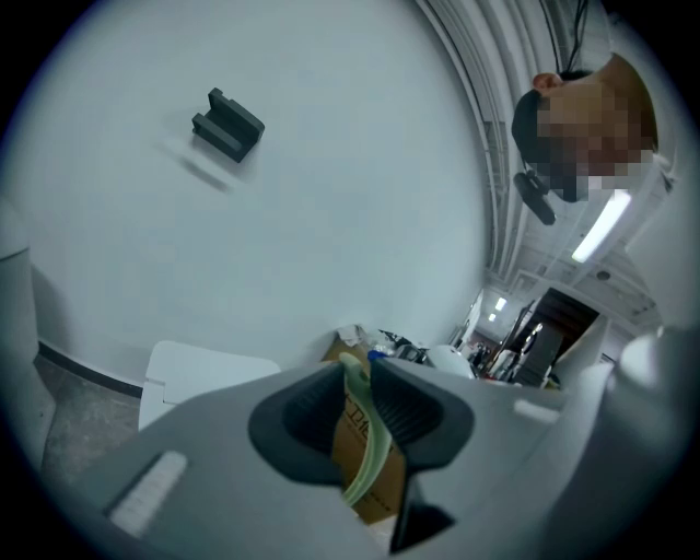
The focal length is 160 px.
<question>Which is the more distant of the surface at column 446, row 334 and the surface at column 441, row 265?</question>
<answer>The surface at column 446, row 334.</answer>
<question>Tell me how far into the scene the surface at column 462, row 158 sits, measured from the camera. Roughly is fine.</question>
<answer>~3ft.</answer>
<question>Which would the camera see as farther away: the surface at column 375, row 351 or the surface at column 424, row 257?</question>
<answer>The surface at column 424, row 257.</answer>
